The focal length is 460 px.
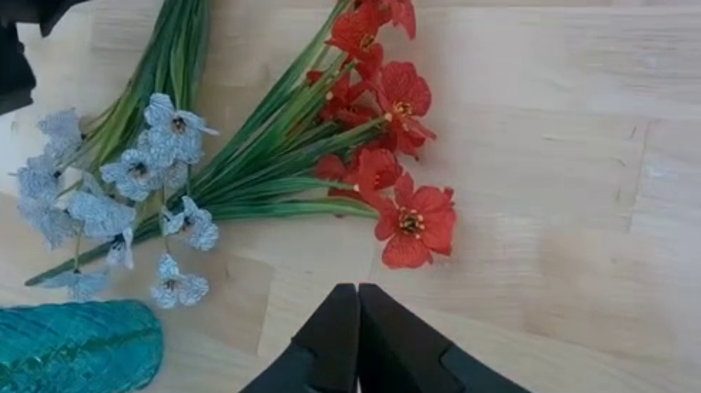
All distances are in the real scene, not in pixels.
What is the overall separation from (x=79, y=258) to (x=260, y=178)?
14.9cm

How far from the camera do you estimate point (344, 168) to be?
0.218 m

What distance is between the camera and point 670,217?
0.605 ft

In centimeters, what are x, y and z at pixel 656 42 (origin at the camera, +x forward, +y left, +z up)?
(19.6, -12.2, 6.2)

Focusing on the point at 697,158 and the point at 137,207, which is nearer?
the point at 697,158

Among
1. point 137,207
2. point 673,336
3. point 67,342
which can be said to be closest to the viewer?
point 673,336

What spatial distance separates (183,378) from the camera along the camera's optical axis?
0.245m

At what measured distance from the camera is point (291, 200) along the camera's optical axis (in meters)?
0.232

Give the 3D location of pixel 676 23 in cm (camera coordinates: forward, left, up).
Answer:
(19.5, -12.9, 6.8)

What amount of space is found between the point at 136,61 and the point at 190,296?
0.539 ft

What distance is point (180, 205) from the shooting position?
0.789ft

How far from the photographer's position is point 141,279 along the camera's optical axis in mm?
265

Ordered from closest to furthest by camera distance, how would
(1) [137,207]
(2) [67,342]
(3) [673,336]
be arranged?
(3) [673,336] < (2) [67,342] < (1) [137,207]

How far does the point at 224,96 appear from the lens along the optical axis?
0.874 ft

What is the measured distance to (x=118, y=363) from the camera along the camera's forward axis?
22.7 cm

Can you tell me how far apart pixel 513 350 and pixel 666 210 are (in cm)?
8.0

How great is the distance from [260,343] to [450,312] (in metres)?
0.099

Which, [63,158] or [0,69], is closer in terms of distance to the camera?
[0,69]

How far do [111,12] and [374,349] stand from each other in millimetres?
328

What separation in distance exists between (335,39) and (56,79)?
0.795 ft

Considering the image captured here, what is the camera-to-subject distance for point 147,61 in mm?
261

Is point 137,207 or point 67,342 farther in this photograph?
point 137,207

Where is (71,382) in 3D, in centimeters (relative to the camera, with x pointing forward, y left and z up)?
(20.3, 13.2, -8.8)
